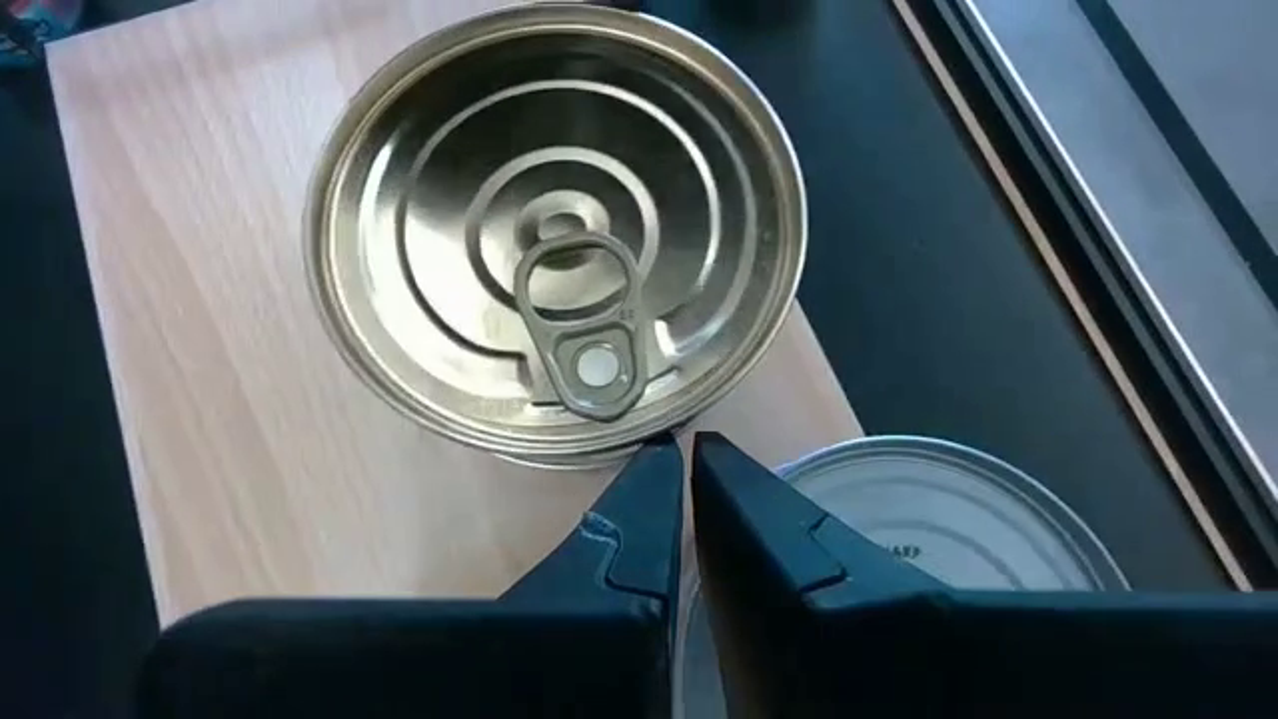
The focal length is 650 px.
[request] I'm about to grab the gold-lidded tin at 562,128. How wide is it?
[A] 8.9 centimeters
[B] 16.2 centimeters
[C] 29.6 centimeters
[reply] A
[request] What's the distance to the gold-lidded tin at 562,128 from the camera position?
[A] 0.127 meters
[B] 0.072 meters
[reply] A
